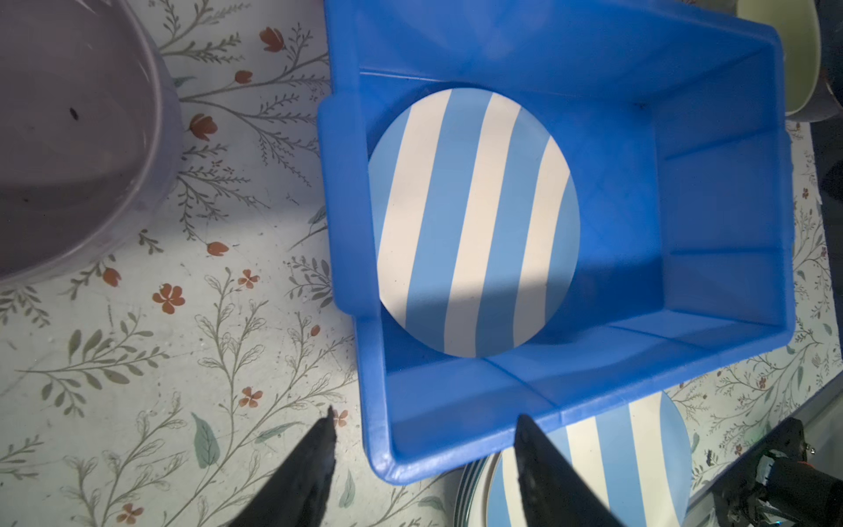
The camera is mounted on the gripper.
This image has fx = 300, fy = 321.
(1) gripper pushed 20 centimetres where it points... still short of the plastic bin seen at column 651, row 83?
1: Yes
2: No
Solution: 1: Yes
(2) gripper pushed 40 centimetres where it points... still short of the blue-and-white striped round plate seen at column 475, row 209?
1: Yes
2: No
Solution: 2: No
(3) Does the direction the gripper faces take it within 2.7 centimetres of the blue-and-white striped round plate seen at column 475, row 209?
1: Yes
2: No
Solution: 2: No
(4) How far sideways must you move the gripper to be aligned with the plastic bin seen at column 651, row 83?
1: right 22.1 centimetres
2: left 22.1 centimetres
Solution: 1: right 22.1 centimetres
